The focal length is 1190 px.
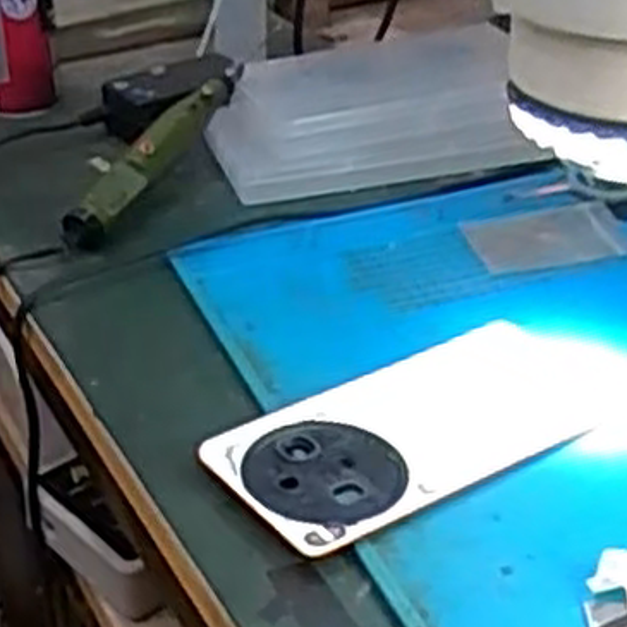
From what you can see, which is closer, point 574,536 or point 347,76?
point 574,536

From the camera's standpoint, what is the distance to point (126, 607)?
23.08 inches

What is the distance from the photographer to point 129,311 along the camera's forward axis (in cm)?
55.6

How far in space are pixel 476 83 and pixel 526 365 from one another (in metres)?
0.228

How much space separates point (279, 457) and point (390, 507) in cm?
5.0

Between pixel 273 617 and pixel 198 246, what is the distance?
0.260m

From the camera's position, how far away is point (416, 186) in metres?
0.658

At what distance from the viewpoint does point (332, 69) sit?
2.294ft

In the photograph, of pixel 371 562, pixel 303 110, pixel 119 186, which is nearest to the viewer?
pixel 371 562

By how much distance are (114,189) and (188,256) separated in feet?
0.179

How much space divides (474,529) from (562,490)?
3.6 centimetres

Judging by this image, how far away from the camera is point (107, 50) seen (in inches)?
33.96

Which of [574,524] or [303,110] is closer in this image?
[574,524]

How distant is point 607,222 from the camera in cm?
62.0

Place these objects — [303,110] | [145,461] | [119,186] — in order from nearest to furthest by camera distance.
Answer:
[145,461] → [119,186] → [303,110]

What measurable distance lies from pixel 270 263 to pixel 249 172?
7.9cm

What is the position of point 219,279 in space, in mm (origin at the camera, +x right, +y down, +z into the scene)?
(-46, -17, 581)

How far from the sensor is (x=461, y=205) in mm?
638

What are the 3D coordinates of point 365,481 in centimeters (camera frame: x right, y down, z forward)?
(1.8, 6.2, 44.1)

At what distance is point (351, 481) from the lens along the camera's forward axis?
0.442 metres

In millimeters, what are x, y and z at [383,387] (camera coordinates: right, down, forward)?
(28, 30, 493)

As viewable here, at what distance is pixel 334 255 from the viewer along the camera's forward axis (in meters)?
0.602

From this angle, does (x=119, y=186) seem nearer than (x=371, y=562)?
No
